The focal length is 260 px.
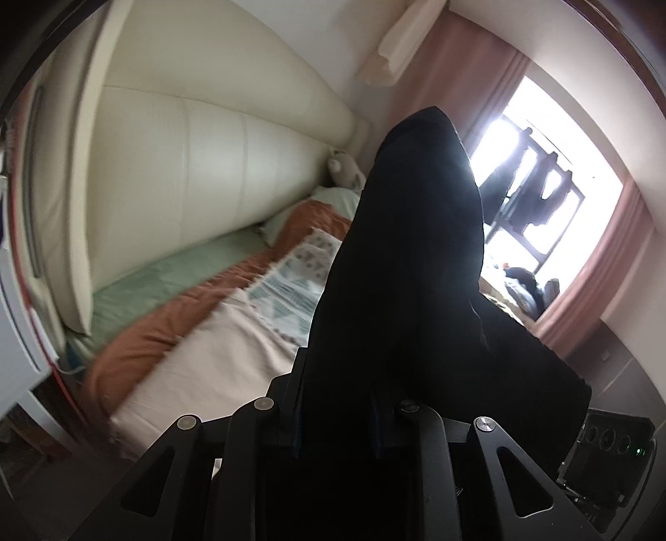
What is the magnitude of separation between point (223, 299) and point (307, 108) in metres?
0.724

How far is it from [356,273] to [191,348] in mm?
375

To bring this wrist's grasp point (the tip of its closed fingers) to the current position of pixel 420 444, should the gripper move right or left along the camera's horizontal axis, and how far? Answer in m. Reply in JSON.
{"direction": "right", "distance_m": 0.024}

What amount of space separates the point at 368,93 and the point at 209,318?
5.671 ft

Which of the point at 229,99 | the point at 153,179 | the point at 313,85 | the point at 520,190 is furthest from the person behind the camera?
the point at 520,190

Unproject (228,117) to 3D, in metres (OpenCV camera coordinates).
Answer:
(-0.247, -0.401, 0.462)

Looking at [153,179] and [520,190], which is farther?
[520,190]

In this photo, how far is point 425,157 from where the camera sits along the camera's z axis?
0.287 ft

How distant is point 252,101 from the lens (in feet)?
1.653

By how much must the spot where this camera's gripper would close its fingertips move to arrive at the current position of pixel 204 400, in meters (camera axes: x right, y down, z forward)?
(-0.187, 0.124, 0.179)

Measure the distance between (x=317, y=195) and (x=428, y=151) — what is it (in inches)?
41.44

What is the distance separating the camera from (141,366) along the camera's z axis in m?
0.317

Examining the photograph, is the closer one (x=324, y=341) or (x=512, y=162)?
(x=324, y=341)

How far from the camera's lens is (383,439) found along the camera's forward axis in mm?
66

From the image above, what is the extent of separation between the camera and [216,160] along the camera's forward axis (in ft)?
1.586

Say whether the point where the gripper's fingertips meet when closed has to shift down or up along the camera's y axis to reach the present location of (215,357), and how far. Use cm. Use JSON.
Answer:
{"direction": "down", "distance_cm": 7.6}

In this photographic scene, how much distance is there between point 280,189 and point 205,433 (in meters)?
0.914

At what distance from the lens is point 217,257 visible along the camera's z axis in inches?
26.38

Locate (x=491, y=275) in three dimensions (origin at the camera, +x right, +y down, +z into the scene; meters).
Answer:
(1.345, -0.124, 1.892)

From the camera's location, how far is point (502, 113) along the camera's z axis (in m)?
1.109

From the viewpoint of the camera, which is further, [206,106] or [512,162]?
[512,162]

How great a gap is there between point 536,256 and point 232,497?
320.9 centimetres

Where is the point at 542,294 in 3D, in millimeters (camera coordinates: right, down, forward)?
(1852, 44, 1718)

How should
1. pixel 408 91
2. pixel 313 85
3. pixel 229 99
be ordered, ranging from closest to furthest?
pixel 229 99
pixel 313 85
pixel 408 91

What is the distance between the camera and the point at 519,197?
168.9 centimetres

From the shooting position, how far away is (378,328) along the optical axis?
0.085 metres

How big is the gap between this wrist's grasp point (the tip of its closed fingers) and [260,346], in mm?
366
